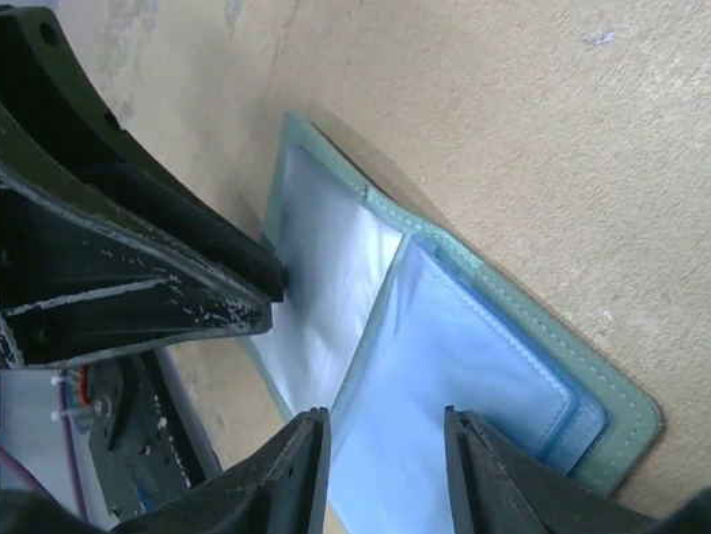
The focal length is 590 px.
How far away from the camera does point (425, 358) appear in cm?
16.0

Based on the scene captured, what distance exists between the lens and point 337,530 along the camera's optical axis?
209 mm

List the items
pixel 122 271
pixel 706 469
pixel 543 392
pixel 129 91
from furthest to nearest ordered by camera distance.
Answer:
1. pixel 129 91
2. pixel 122 271
3. pixel 543 392
4. pixel 706 469

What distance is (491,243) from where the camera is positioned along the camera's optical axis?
0.152m

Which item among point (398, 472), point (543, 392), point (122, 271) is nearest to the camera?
point (543, 392)

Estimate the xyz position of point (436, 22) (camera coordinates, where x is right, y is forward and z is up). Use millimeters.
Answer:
(23, 168, 69)

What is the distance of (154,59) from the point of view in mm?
351

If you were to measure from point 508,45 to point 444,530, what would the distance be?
12.7 centimetres

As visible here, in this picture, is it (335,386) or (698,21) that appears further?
(335,386)

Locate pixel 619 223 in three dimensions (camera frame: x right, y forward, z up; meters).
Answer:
(0.057, 0.123, 0.009)

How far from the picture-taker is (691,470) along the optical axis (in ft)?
0.362

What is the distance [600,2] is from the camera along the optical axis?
127mm

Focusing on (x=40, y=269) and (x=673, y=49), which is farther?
(x=40, y=269)

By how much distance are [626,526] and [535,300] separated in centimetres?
7.7

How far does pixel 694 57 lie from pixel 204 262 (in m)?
0.144

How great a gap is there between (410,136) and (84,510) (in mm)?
432

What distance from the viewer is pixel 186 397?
0.320 meters

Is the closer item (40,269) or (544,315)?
(544,315)

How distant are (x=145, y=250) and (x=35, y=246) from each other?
0.113 ft

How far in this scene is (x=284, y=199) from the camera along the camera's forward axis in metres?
0.229

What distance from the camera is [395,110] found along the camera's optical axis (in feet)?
0.597

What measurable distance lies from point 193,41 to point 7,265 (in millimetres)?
165

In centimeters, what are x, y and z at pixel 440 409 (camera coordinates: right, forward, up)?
(2.3, 15.5, -3.8)
